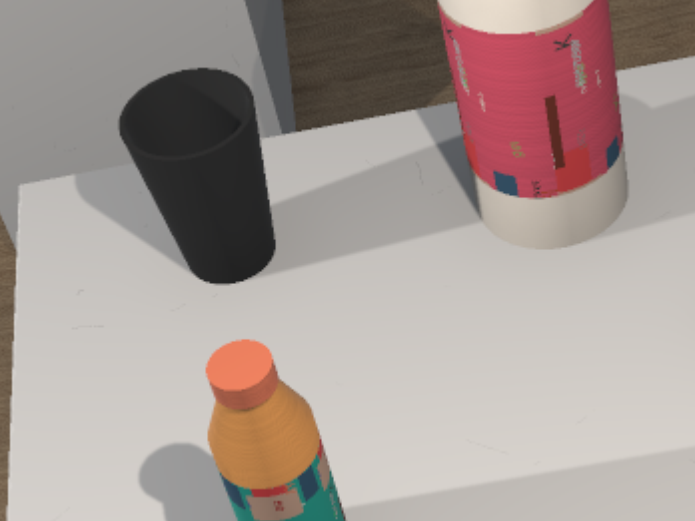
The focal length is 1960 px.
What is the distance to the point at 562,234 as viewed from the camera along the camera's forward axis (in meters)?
1.09

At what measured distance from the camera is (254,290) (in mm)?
1115

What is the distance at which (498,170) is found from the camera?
1065mm

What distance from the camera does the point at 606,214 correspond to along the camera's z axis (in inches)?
42.98

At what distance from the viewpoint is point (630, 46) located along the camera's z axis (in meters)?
2.38

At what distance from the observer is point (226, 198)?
1.07m

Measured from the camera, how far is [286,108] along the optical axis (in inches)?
90.63

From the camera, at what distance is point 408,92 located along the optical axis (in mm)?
2394
